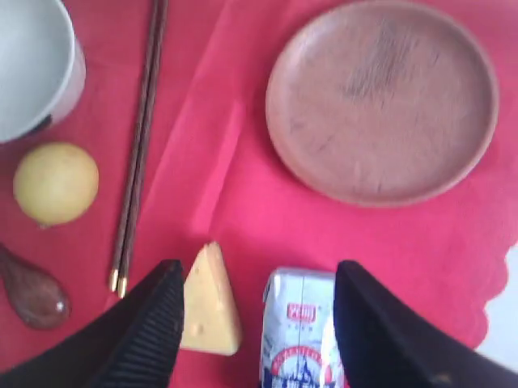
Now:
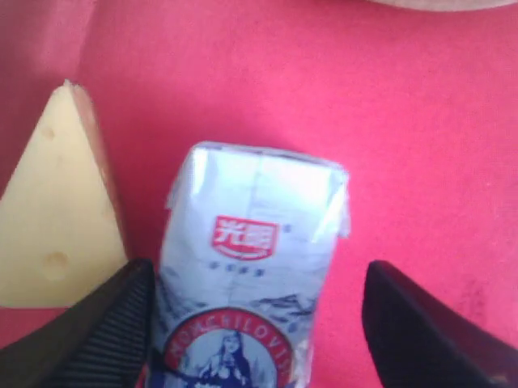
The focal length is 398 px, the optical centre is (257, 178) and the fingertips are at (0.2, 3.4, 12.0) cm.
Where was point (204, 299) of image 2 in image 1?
[287, 342]
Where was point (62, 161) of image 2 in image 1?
[201, 283]
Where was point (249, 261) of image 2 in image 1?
[305, 323]
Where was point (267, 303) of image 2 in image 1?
[315, 342]
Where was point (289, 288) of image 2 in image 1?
[324, 335]
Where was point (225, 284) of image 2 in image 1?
[295, 335]
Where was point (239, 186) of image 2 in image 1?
[296, 290]
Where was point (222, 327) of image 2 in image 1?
[296, 355]
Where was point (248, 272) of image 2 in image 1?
[305, 329]
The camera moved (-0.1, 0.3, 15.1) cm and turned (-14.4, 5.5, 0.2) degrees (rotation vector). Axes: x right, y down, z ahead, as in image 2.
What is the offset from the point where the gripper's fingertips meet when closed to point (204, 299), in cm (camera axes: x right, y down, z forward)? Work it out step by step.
Match in image 1: (287, 342)
Lens distortion: small
Without the rotation = (287, 342) rotated by (14.4, -5.5, -0.2) degrees = (248, 234)
Disparity in y = 234 - 299 = -65 px
Pixels from centre = 234 - 178 = 56 px
Depth = (focal length * move down - pixels from centre * move ahead) / disparity = (398 * 0.3 - 56 * 15.1) / (-65) = (119.4 - 845.6) / (-65) = -726.2 / (-65) = 11.2 cm
Right of the camera = (x - centre x) * depth / focal length = (204 - 257) * 11.2 / 398 = -1.5 cm
Down from the camera = (y - centre y) * depth / focal length = (299 - 178) * 11.2 / 398 = 3.4 cm
Offset = (right, down, depth) - fingertips = (-1.5, 3.4, 11.2) - (0.2, 3.4, 12.0) = (-1.7, 0.0, -0.8) cm
Between the fingers? yes
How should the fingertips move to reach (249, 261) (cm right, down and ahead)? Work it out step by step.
Match in image 1: (305, 323)
Lens distortion: too large to triangulate
Estimated depth: about 10.2 cm
Right of the camera = (x - centre x) * depth / focal length = (249 - 257) * 10.2 / 398 = -0.2 cm
Down from the camera = (y - centre y) * depth / focal length = (261 - 178) * 10.2 / 398 = 2.1 cm
Offset = (right, down, depth) - fingertips = (-0.2, 2.1, 10.2) - (0.2, 3.4, 12.0) = (-0.4, -1.3, -1.8) cm
Between the fingers? maybe
